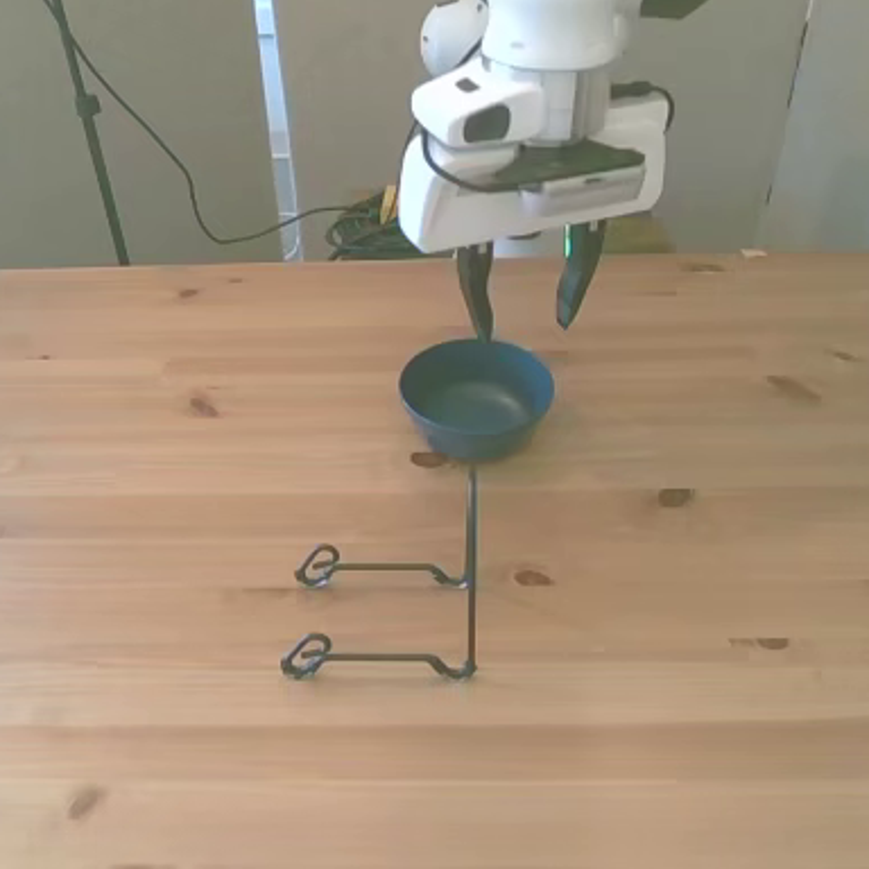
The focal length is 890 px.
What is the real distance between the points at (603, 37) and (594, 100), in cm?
3.9
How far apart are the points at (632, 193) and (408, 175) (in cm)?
17.3
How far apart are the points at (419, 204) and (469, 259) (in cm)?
7.8
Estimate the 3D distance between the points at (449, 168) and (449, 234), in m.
0.051
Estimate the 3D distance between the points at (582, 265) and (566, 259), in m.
0.015
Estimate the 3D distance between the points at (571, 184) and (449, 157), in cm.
10.5
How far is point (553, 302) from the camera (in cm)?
70.4
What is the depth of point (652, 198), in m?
0.656
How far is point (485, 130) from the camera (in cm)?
56.1
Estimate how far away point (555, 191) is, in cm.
62.3
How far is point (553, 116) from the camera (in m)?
0.563
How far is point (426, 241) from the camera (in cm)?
60.6
